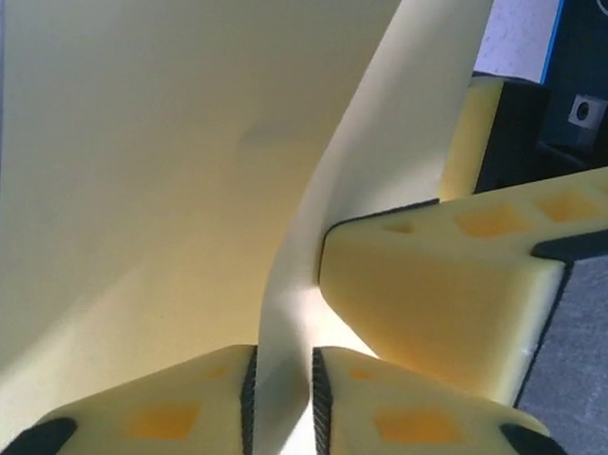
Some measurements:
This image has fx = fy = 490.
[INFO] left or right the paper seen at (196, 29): left
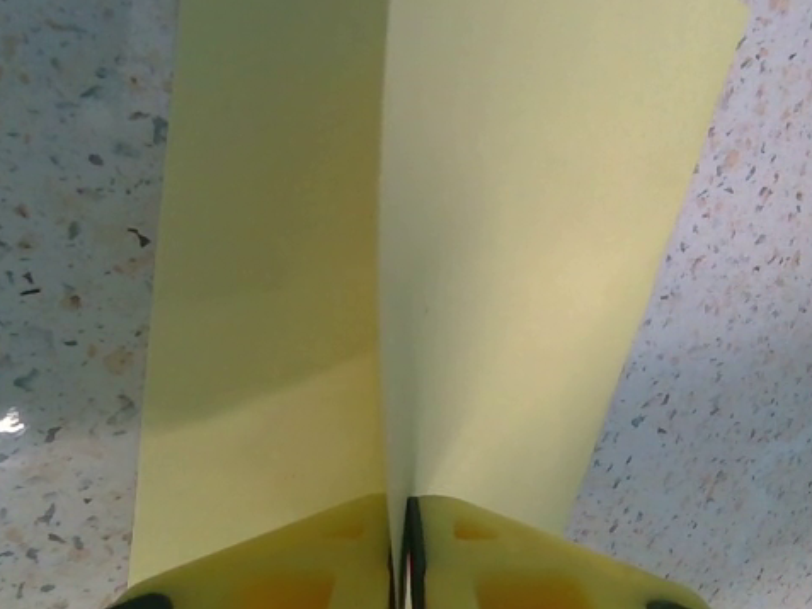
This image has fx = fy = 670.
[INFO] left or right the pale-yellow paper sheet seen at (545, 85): right
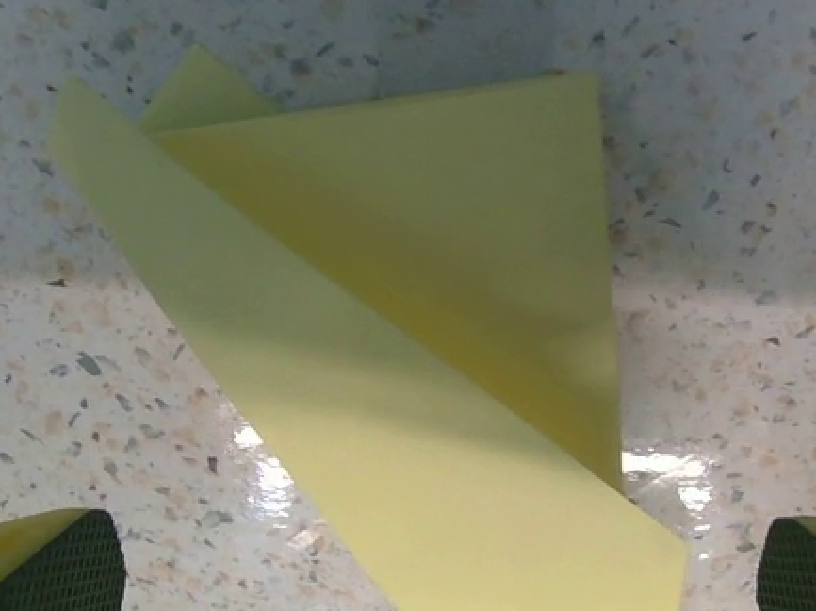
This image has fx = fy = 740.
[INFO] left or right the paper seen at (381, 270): left
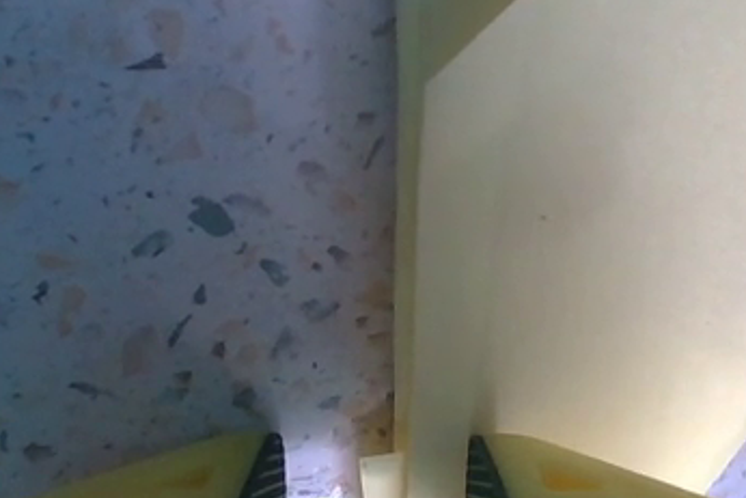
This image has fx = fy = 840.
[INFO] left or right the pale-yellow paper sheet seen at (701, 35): right
